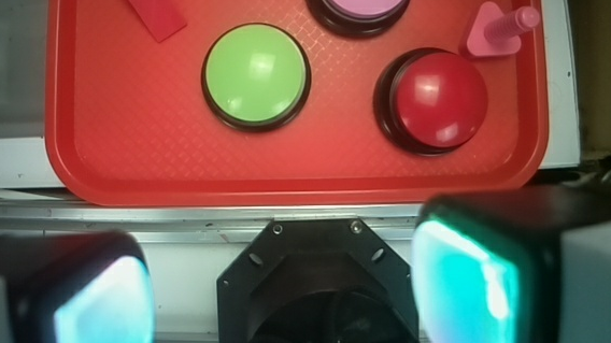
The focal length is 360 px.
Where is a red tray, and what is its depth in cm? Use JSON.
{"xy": [175, 163], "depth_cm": 28.4}
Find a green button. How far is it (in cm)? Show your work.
Position in the image: (255, 74)
Endpoints: (220, 108), (291, 37)
Size in pixels = sqrt((291 - 220)^2 + (108 - 37)^2) = 100 px
Real size ≈ 7.1 cm
Distance from the camera = focal length * real size / size in pixels = 360 * 7.1 / 100 = 25.6 cm
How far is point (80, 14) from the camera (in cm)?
28.5
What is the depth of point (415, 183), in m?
0.281
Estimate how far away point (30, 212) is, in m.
0.280
